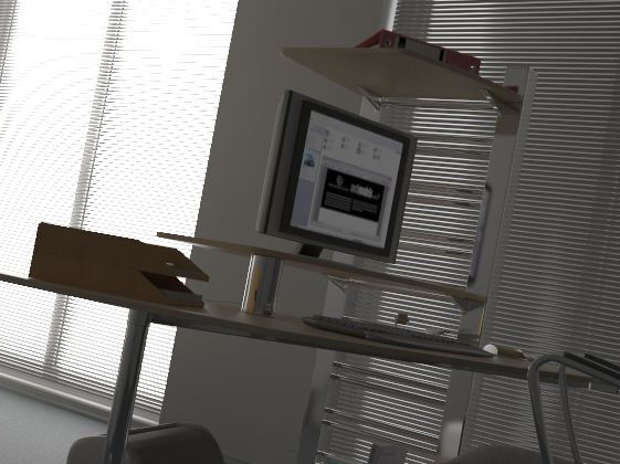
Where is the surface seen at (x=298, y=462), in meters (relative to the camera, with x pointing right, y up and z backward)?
(-0.04, -0.73, -3.10)

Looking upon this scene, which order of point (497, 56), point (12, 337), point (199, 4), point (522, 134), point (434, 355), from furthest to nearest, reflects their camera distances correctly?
point (12, 337) > point (199, 4) > point (497, 56) > point (522, 134) > point (434, 355)

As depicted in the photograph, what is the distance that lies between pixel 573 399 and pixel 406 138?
1355 millimetres

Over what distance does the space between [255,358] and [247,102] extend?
46.7 inches

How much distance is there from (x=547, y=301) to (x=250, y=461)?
4.80 ft

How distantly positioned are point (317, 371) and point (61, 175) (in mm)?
2828

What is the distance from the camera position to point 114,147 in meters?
5.07

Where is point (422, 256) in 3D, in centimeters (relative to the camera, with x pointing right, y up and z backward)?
(46, -10, -402)

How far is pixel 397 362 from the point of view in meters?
4.00

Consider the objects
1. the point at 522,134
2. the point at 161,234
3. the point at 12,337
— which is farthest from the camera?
the point at 12,337

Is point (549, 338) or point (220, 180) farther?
point (220, 180)

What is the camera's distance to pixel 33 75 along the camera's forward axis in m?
5.70

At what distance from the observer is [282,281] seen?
4290mm

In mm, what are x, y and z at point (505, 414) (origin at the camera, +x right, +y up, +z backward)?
(736, -691, -3723)

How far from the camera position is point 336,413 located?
309cm

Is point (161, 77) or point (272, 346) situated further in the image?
point (161, 77)

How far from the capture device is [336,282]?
3052 mm

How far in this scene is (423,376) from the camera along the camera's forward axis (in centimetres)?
393

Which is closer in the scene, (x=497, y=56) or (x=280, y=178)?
(x=280, y=178)

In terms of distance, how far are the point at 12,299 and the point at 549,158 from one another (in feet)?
10.0

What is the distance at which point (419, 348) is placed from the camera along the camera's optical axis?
82.7 inches

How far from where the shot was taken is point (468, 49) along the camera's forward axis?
405 cm

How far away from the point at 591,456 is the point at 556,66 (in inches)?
57.7
